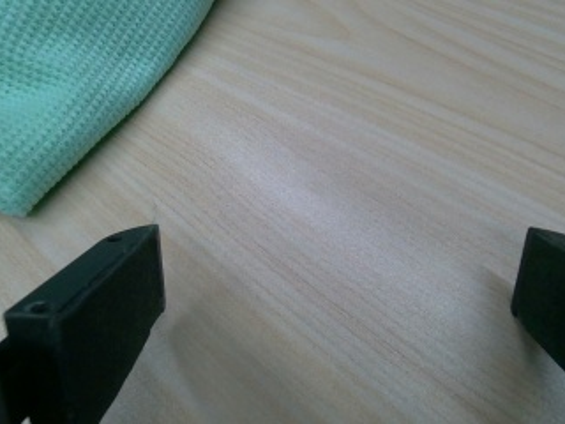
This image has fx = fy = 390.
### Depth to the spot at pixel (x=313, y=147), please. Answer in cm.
12.7 cm

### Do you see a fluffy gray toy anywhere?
No

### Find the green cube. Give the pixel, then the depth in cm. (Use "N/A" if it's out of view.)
N/A

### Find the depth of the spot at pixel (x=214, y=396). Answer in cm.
9.5 cm

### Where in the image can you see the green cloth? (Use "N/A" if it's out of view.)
(x=32, y=80)

